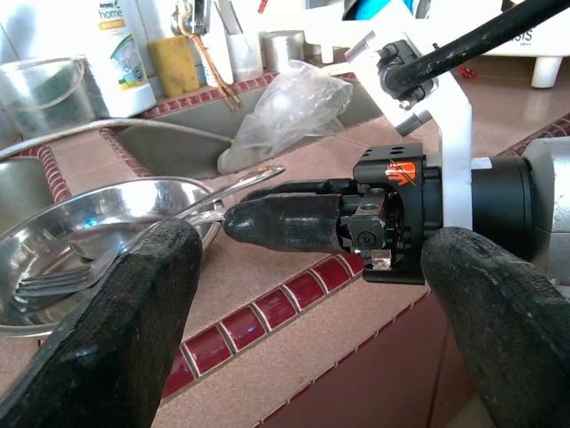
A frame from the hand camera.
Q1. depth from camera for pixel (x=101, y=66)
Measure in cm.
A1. 50.6 cm

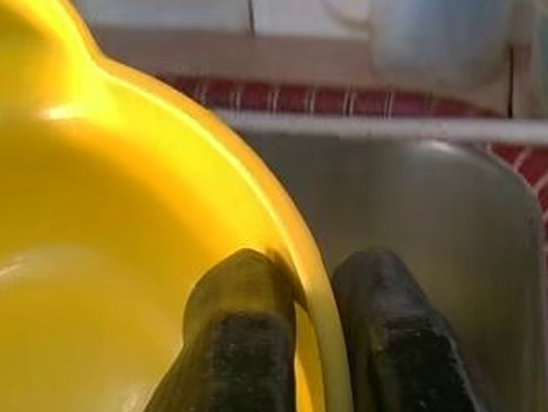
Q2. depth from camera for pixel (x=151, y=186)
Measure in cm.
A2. 12.3 cm

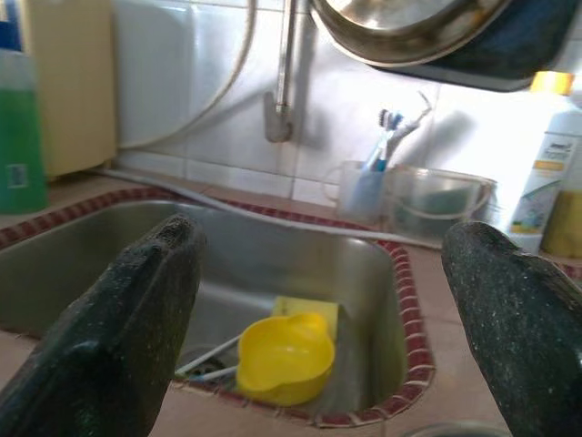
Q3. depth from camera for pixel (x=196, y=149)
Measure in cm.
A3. 61.3 cm

